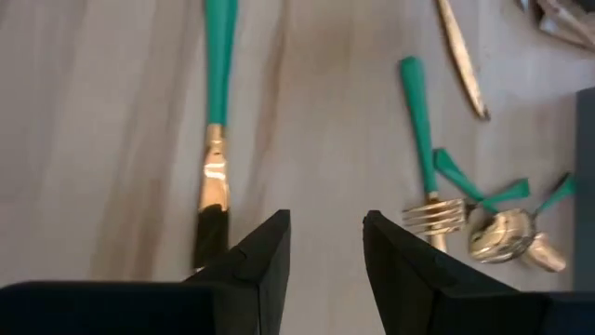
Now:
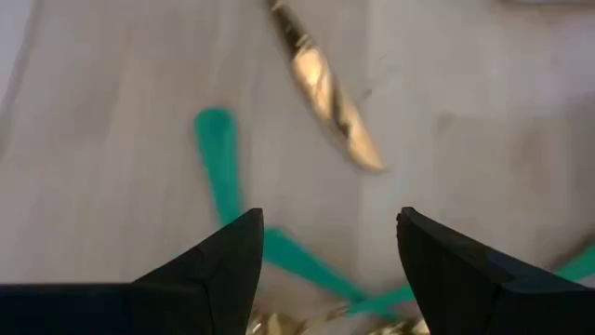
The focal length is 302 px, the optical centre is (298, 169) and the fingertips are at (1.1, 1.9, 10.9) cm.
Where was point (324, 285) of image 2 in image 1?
[463, 189]
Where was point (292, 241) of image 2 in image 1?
[450, 158]
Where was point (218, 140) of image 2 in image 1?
[413, 78]
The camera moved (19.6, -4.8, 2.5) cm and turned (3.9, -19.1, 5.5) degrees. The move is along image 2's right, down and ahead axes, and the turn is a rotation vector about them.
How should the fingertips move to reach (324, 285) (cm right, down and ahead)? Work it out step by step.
In image 1: (463, 189)
Lens distortion: small
Corrected for the turn = (463, 189) rotated by (-3.9, 19.1, -5.5) degrees = (635, 192)
Parallax in x = 635 - 324 = 311 px
Pixels from centre = 635 - 298 = 337 px
Depth = (focal length * move right - pixels from centre * move ahead) / parallax = (302 * 19.6 - 337 * 2.5) / 311 = (5919.2 - 842.5) / 311 = 5076.7 / 311 = 16.3 cm
Right of the camera = (x - centre x) * depth / focal length = (324 - 298) * 16.3 / 302 = 1.4 cm
Down from the camera = (y - centre y) * depth / focal length = (285 - 169) * 16.3 / 302 = 6.3 cm
From the fingertips = (right, down, depth) - fingertips = (1.4, 6.3, 16.3) - (1.1, 1.9, 10.9) = (0.3, 4.4, 5.4) cm
If I closed now, would that point be between the fingertips? no
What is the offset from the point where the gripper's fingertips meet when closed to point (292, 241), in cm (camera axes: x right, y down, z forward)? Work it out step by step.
In image 1: (450, 158)
Lens distortion: small
Corrected for the turn = (450, 158) rotated by (-3.9, 19.1, -5.5) degrees = (607, 154)
Parallax in x = 607 - 292 = 315 px
Pixels from centre = 607 - 298 = 309 px
Depth = (focal length * move right - pixels from centre * move ahead) / parallax = (302 * 19.6 - 309 * 2.5) / 315 = (5919.2 - 772.5) / 315 = 5146.7 / 315 = 16.3 cm
Right of the camera = (x - centre x) * depth / focal length = (292 - 298) * 16.3 / 302 = -0.3 cm
Down from the camera = (y - centre y) * depth / focal length = (241 - 169) * 16.3 / 302 = 3.9 cm
From the fingertips = (right, down, depth) - fingertips = (-0.3, 3.9, 16.3) - (1.1, 1.9, 10.9) = (-1.4, 2.0, 5.4) cm
If I closed now, would that point be between the fingertips? no
